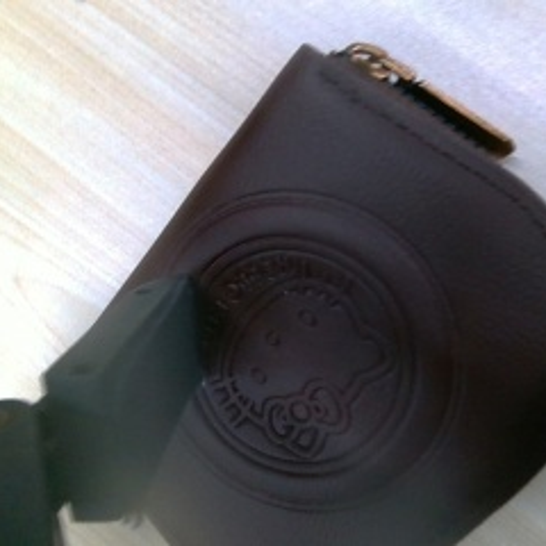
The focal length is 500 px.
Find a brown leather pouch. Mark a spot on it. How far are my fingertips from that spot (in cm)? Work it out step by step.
Where the fingertips would meet: pixel (370, 301), depth ~ 11.2 cm
Brown leather pouch: pixel (383, 262), depth ~ 8.8 cm
Forward = object depth - fingertip depth = 8.8 - 11.2 = -2.4 cm
Right of the fingertips ~ 0.0 cm
Down from the fingertips ~ -0.8 cm
Total distance = sqrt(forward**2 + right**2 + down**2) = sqrt((-2.4)**2 + 0.0**2 + (-0.8)**2) = 2.5 cm
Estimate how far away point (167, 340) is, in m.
0.076
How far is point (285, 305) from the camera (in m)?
0.094
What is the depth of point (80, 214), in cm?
13.5
